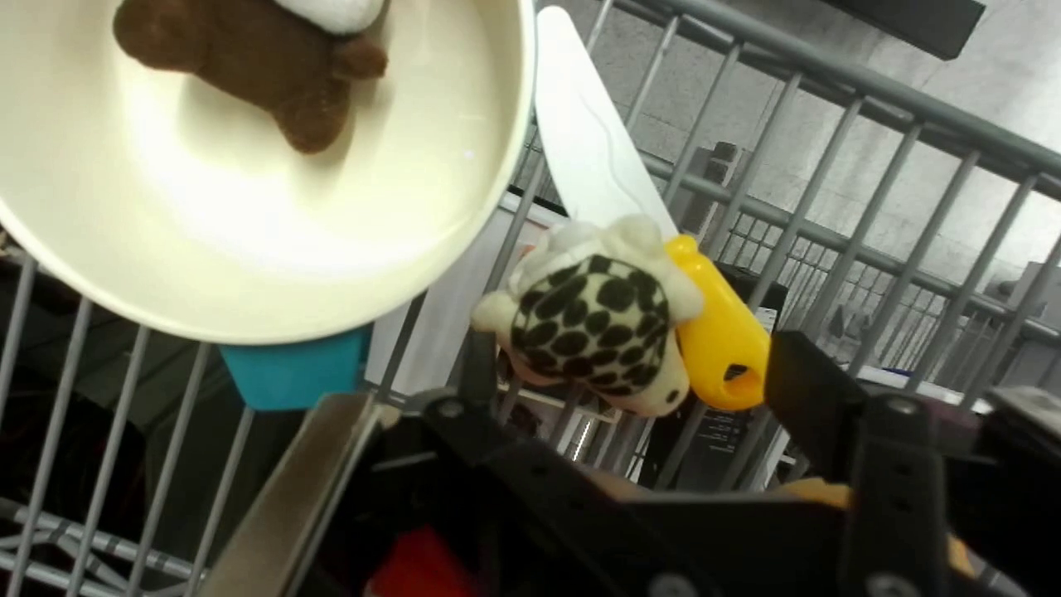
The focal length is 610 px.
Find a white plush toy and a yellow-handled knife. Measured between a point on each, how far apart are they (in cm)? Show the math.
White plush toy: pixel (589, 318), depth ≈ 16.5 cm
Yellow-handled knife: pixel (719, 335), depth ≈ 18.1 cm
Gap across the image ≈ 4.1 cm
Depth gap = 18.1 - 16.5 = 1.6 cm
Total distance = √(gap across the image² + depth gap²) = √(4.1² + 1.6²) = 4.4 cm
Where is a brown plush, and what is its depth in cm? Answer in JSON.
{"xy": [264, 66], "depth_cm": 15.0}
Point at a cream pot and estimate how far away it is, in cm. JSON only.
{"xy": [432, 207], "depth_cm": 17.8}
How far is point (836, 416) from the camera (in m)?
0.132
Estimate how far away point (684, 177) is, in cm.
19.1
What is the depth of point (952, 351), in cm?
87.3
